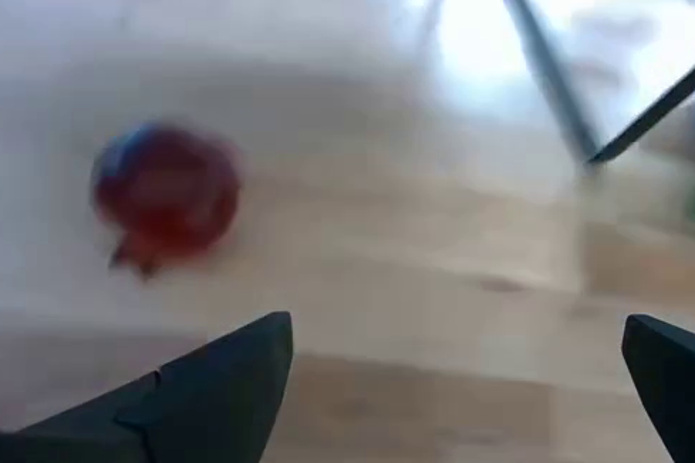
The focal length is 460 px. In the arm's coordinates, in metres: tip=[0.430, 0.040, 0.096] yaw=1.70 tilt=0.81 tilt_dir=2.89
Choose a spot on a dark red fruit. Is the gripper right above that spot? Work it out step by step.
Dark red fruit: at (166, 193)
Where the gripper would land: (367, 376)
Offset right in the picture ≈ -0.077 m
Offset up in the picture ≈ 0.051 m
Picture right, in the arm's axes = (cos(yaw), sin(yaw)) = (cos(1.70), sin(1.70)) = (-0.129, 0.992)
Picture up, in the arm's axes = (-sin(yaw), cos(yaw)) = (-0.992, -0.129)
Move = offset right * picture right + offset up * picture up = -0.077 * (-0.129, 0.992) + 0.051 * (-0.992, -0.129) = (-0.041, -0.083) m
New position = tip + move = (0.430, 0.040) + (-0.041, -0.083) = (0.389, -0.043) m
Distance to move = sqrt((-0.041)^2 + (-0.083)^2) = 0.093 m
Lined up (within 0.02 m)? 0.093 >= 0.02, so no
